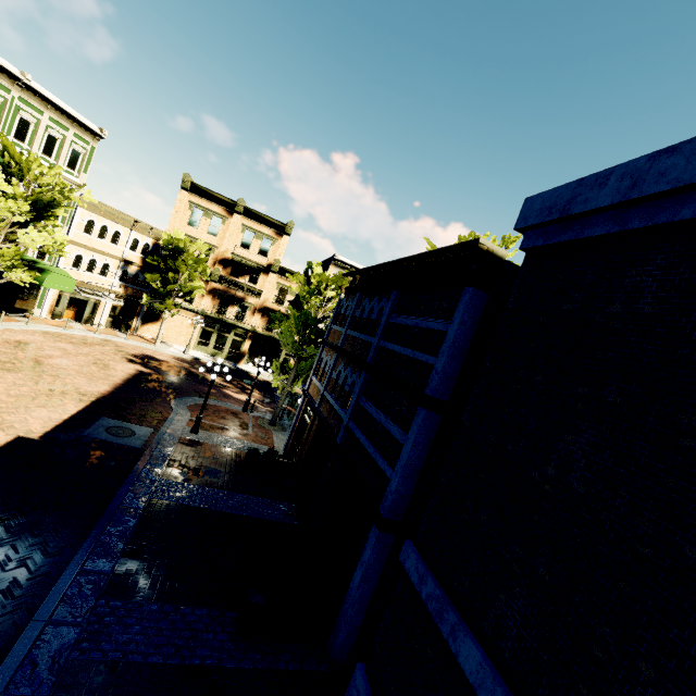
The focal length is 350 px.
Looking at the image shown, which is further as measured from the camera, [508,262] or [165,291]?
[165,291]

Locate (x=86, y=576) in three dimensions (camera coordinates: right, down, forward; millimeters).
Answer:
(-5616, 4916, 7473)

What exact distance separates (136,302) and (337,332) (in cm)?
2439

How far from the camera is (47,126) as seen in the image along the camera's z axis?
22453 mm

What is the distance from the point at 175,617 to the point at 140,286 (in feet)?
100

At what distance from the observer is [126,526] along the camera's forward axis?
924cm

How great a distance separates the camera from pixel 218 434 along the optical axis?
56.2ft

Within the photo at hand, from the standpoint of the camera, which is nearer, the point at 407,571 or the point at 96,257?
the point at 407,571

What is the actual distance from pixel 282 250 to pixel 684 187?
3399cm

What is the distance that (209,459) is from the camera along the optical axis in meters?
14.4

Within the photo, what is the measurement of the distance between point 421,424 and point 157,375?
69.6 feet

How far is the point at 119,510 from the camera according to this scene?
9.71m

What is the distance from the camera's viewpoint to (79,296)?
27.9 m

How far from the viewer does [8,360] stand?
55.6ft

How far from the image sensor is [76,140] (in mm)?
24172

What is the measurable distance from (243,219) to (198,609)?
108ft

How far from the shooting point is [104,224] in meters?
27.5

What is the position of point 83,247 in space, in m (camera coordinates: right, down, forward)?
(-20.39, -7.75, 26.80)

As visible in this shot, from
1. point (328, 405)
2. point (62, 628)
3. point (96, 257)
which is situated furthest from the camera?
point (96, 257)

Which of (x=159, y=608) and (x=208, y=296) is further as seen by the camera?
(x=208, y=296)

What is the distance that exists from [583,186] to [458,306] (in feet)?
9.81

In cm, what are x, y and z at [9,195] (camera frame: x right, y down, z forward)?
(-1942, -876, 1995)

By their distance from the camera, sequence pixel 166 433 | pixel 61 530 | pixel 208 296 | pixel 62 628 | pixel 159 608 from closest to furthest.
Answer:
pixel 62 628
pixel 159 608
pixel 61 530
pixel 166 433
pixel 208 296
